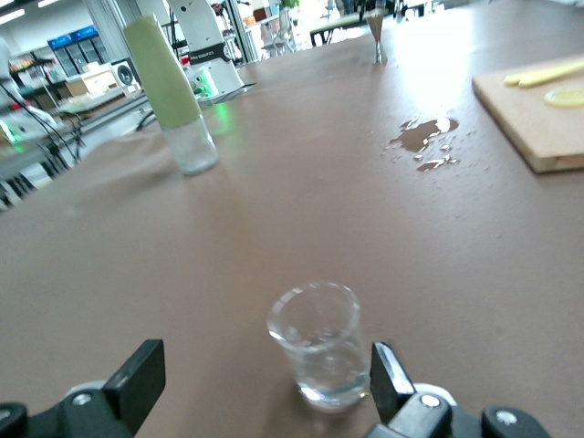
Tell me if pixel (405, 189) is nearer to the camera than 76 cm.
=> yes
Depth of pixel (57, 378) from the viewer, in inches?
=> It's 10.9 in away.
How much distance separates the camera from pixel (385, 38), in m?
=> Pixel (385, 38) sits about 1.263 m away.
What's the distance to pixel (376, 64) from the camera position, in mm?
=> Close to 952 mm.
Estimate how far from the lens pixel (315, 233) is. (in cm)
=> Around 36.0 cm.
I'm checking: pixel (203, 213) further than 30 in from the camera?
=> no
